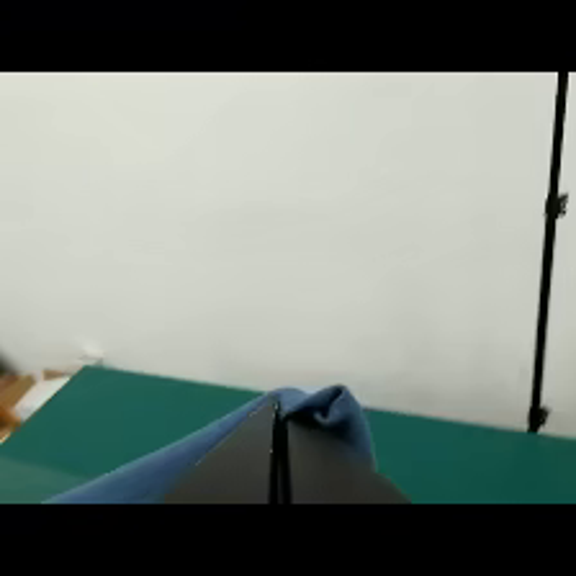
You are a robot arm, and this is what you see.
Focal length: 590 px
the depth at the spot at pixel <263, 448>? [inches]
It's about 5.2 in away.

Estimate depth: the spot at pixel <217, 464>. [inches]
Estimated at 4.9 in.

